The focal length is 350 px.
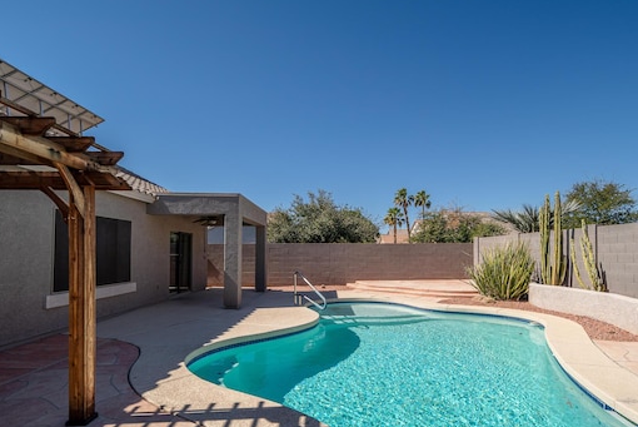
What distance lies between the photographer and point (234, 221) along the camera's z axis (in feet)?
30.5

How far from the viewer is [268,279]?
15.7 m

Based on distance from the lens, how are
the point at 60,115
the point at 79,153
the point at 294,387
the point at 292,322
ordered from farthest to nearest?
the point at 60,115
the point at 292,322
the point at 294,387
the point at 79,153

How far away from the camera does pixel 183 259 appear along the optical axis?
12677 millimetres

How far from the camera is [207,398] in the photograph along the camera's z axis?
11.7 feet

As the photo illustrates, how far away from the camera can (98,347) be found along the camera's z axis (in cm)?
547

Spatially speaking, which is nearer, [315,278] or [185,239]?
[185,239]

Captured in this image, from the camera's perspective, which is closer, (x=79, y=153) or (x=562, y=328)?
(x=79, y=153)

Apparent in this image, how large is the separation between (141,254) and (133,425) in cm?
726

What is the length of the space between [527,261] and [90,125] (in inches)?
557

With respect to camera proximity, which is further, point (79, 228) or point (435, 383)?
point (435, 383)

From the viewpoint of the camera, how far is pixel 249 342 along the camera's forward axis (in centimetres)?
651

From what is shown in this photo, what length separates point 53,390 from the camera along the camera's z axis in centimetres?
377

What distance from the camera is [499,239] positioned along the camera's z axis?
13794mm

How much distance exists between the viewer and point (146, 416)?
3.15 m

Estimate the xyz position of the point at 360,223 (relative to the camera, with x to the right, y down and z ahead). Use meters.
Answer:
(2.52, 0.66, 20.76)

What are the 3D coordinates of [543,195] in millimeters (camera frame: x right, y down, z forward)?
(6861, -501, 10641)

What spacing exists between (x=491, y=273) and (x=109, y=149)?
11004 mm

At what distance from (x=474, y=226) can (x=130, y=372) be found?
2222 cm

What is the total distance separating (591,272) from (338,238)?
478 inches

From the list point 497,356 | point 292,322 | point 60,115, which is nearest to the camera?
point 497,356

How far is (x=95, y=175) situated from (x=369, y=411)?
156 inches

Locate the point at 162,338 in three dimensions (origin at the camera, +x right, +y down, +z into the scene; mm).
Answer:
(-2810, 2257, 6108)
